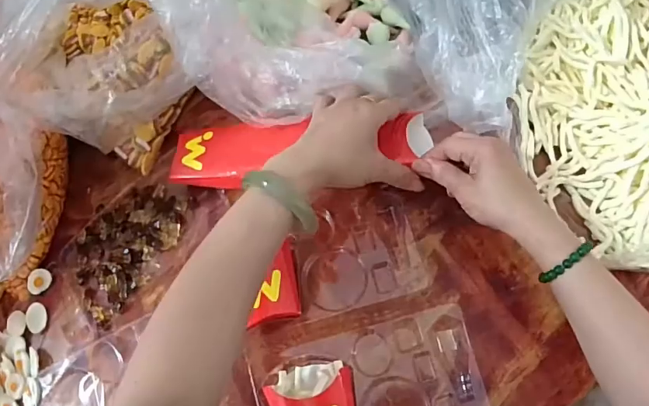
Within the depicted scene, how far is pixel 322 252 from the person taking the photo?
45.1 cm

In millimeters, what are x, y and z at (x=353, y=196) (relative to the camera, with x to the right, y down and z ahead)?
(29, -7, 468)

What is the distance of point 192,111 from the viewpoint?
0.567 metres

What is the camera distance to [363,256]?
439mm

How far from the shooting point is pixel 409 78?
0.506m

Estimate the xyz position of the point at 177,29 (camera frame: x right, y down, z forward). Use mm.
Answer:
(-142, -166, 414)

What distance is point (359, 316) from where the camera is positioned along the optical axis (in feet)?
1.391

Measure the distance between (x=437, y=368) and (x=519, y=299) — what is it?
0.345 feet

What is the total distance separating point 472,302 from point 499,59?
0.228m

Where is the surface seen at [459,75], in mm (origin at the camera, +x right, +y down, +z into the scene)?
(124, -126, 436)

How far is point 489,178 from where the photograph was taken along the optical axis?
381mm

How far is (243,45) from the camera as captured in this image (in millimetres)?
439

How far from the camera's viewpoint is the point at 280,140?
53.1 centimetres

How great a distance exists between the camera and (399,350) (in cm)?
39.7
